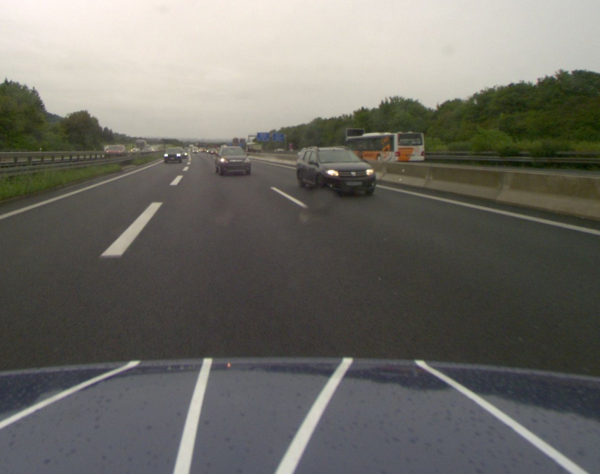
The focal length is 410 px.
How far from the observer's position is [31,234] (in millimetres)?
7597

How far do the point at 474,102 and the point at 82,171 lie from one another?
78.6 m

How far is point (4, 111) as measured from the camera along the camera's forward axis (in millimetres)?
45965

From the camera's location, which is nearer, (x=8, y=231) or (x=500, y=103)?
(x=8, y=231)

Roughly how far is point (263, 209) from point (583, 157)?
88.1 ft

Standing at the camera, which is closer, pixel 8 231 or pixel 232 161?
pixel 8 231

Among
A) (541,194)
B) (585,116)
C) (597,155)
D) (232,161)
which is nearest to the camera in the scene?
(541,194)

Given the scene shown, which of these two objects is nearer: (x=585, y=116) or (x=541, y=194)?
(x=541, y=194)

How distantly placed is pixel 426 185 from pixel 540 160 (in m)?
21.0

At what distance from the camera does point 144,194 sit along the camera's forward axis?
46.6ft

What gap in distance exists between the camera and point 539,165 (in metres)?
32.3

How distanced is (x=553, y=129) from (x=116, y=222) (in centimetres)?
6488

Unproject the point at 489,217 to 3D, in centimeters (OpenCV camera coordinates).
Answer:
(397, -56, 1036)

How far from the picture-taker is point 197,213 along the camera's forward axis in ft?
33.1

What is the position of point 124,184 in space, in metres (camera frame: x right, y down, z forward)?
(-8.26, -2.32, 18.11)

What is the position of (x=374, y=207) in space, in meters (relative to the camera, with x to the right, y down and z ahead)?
(1.77, -0.82, 11.55)

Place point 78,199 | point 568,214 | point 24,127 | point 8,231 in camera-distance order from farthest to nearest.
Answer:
point 24,127 > point 78,199 > point 568,214 > point 8,231

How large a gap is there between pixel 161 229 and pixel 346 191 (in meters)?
7.95

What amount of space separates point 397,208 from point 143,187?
34.8 ft

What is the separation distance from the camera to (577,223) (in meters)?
9.69

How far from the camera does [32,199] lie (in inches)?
511

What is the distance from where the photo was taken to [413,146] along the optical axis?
34677 millimetres

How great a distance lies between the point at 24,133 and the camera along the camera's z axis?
50570 mm
